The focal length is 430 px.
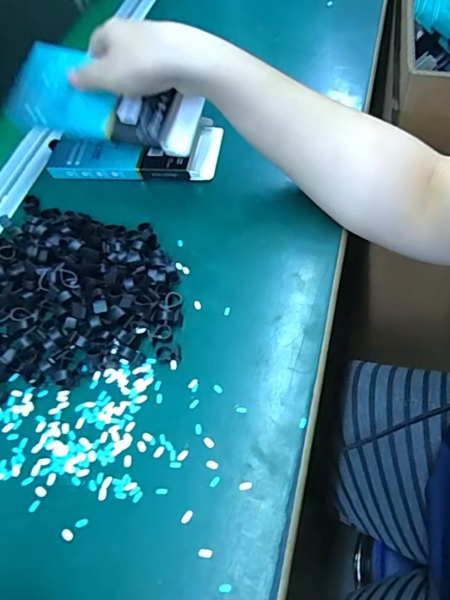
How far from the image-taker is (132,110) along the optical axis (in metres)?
0.38

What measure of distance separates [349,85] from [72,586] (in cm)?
50.0

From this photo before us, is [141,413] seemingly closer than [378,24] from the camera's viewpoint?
Yes

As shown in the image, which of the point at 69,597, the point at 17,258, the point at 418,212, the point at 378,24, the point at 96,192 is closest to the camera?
the point at 69,597

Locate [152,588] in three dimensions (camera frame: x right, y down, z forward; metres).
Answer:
(-0.040, 0.168, 0.245)

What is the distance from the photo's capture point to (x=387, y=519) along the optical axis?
0.44m

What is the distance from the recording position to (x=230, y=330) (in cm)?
32.5

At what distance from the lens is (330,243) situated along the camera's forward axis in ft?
1.16

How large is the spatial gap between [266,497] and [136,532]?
0.08 metres

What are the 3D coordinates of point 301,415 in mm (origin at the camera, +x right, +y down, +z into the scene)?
(54, 80, 281)

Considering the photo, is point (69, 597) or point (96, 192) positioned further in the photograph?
point (96, 192)

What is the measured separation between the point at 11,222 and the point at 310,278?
262 millimetres

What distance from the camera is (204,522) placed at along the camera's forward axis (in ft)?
0.84

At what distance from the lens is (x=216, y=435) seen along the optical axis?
11.17 inches

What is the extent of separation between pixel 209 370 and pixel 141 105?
232mm

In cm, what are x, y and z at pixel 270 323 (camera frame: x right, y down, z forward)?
(3.7, 2.0, 32.3)

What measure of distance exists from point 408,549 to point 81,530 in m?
0.37

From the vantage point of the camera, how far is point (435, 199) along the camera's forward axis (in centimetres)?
31.2

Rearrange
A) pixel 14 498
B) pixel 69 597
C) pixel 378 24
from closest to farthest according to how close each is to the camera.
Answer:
pixel 69 597, pixel 14 498, pixel 378 24

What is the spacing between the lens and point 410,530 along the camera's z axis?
0.43 metres

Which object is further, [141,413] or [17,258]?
[17,258]

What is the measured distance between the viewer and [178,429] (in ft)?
0.95

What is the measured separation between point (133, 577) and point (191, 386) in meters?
0.12
